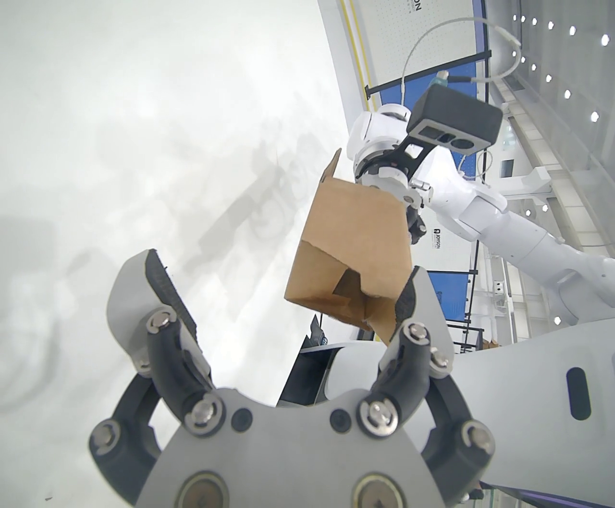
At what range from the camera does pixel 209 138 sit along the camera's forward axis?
25.4cm

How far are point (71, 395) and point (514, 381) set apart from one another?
542mm

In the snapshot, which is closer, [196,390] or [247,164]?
[196,390]

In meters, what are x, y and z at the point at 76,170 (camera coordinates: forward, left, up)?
(0.158, 0.159, 0.064)

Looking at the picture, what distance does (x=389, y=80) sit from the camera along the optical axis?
240.0 cm

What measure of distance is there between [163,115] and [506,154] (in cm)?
604.1

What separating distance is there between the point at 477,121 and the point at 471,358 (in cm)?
43.4

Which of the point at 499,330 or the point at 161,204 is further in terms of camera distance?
the point at 499,330

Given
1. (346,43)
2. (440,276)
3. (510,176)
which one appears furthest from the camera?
(510,176)

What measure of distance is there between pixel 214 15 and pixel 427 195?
0.352m

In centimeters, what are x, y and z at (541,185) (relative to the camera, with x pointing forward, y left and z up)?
(373.3, -436.1, 127.4)

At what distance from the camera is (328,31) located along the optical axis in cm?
179.0

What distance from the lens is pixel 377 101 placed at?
259.0cm

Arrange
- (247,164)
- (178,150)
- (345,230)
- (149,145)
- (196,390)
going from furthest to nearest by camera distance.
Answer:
(247,164), (178,150), (149,145), (345,230), (196,390)

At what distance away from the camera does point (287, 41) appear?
366 mm

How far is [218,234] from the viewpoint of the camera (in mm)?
270

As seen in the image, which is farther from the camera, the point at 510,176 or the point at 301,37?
the point at 510,176

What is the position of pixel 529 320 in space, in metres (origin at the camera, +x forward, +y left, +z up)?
(3.812, -4.191, -1.108)

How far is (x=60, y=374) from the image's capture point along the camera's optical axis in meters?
0.149

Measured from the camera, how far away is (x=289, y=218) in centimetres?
39.6

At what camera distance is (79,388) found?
0.159 m

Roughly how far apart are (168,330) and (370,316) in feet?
0.528

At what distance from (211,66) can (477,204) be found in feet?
1.528
